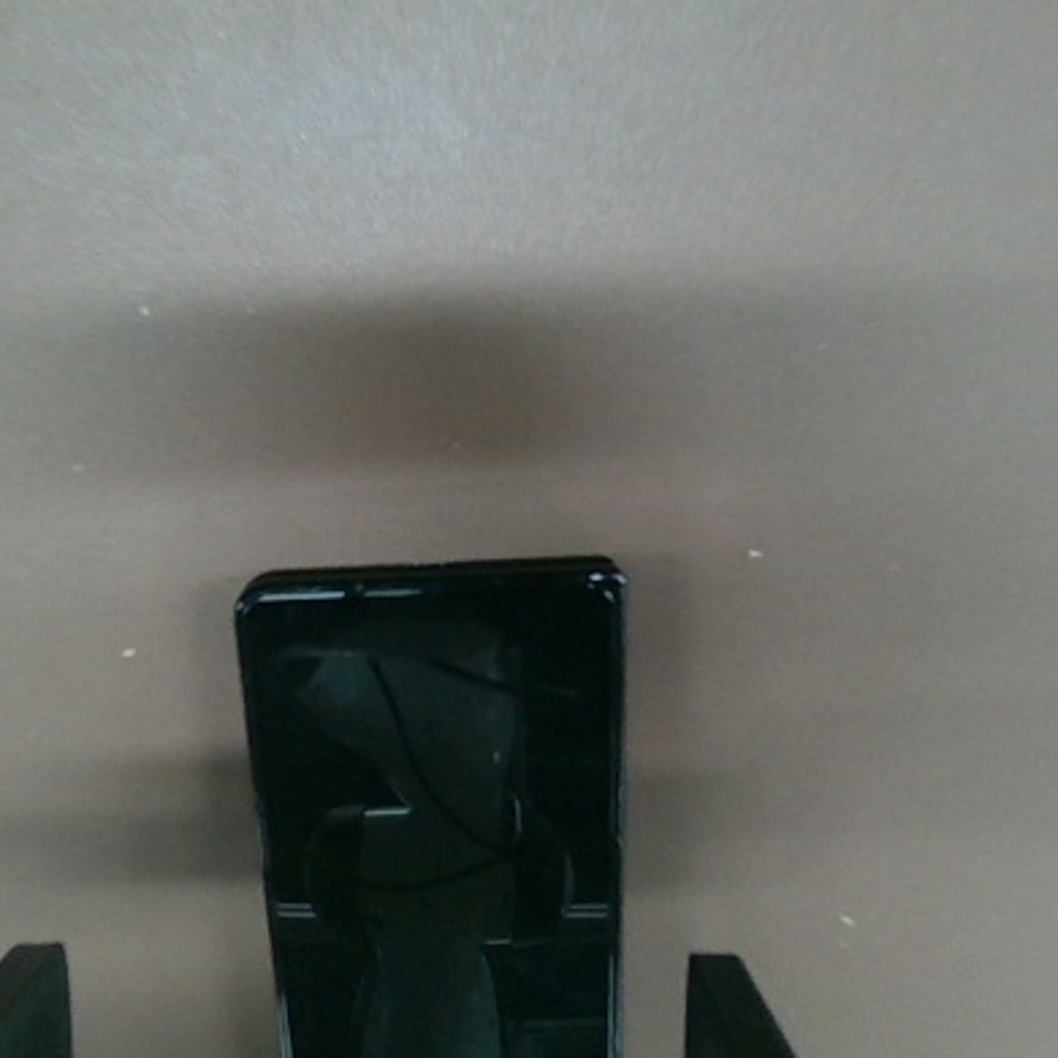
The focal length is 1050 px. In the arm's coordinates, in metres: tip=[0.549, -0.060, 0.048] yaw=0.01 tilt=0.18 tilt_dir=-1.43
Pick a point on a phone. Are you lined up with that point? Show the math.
Phone: at (438, 893)
Spot straight below the gripper: (394, 843)
Offset right in the image ≈ 0.009 m
Offset up in the image ≈ -0.011 m
Image right, in the arm's axes = (cos(yaw), sin(yaw)) = (cos(0.01), sin(0.01)) = (1.000, 0.010)
Image up, in the arm's axes = (-sin(yaw), cos(yaw)) = (-0.010, 1.000)
Move = offset right · image right + offset up · image up = 0.009 · (1.000, 0.010) + (-0.011) · (-0.010, 1.000) = (0.009, -0.011) m
Target = tip + move = (0.549, -0.060) + (0.009, -0.011) = (0.558, -0.071) m
Distance to move = √(0.009² + (-0.011)²) = 0.014 m
Lined up (within 0.02 m)? 0.014 < 0.02, so yes
